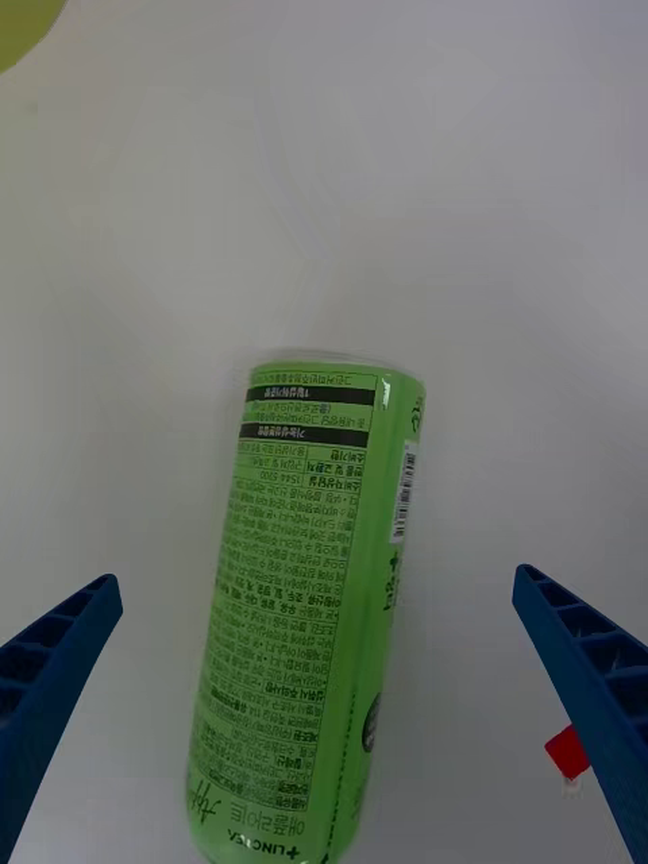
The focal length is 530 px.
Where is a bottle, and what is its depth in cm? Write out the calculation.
Position in the image: (319, 621)
Opposite edges: (212, 600), (391, 628)
Size in the image = sqrt((391 - 212)^2 + (628 - 600)^2) = 181 px
Actual size ≈ 5.9 cm
Distance from the camera = focal length * actual size / size in the image = 530 * 5.9 / 181 = 17.3 cm
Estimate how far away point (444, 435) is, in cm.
21.8
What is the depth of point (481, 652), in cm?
20.5
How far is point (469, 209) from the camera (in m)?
0.228
